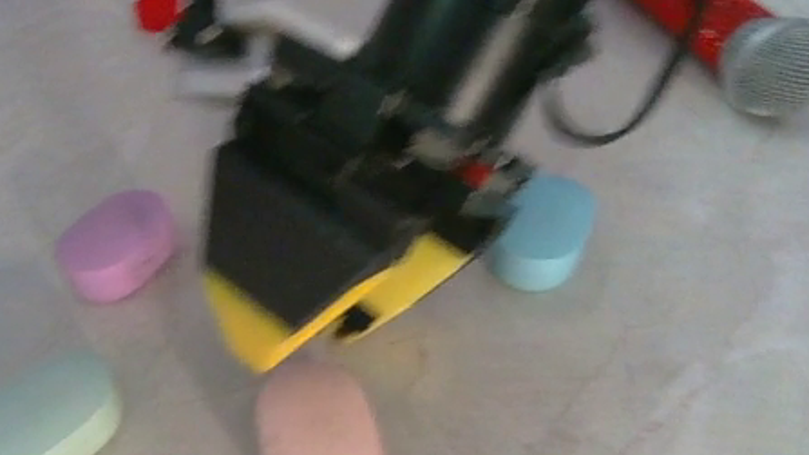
Could you tell me whether the pink charging case at (x=122, y=240) would fit into a gap 10 centimetres wide? -> yes
Not the pixel distance, the real one: how far is the pink charging case at (x=122, y=240) from the red toy microphone at (x=770, y=58)? Roughly is fine. -> around 34 centimetres
